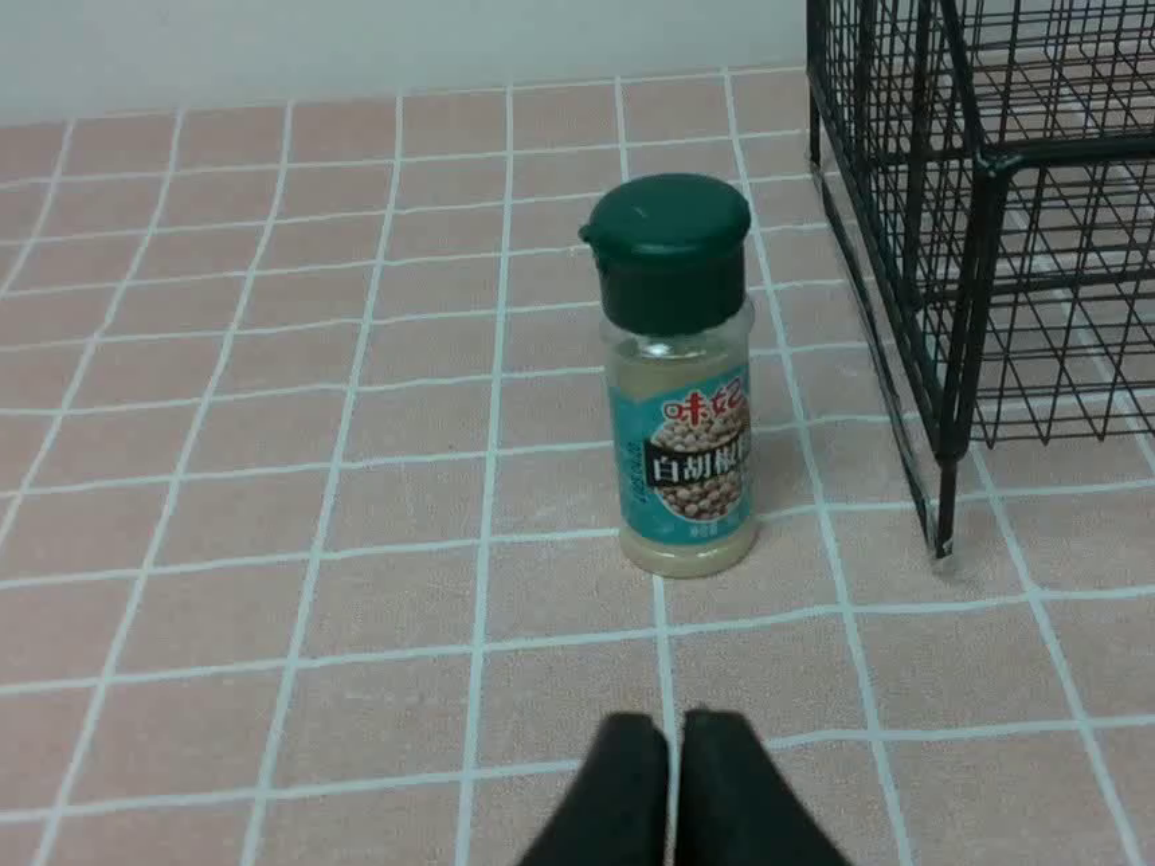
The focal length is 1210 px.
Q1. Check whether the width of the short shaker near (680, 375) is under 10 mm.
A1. nope

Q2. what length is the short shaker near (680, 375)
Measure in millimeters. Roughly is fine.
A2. 107

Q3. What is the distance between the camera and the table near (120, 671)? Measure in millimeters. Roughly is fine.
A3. 311

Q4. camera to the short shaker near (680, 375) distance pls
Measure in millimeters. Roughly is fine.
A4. 283

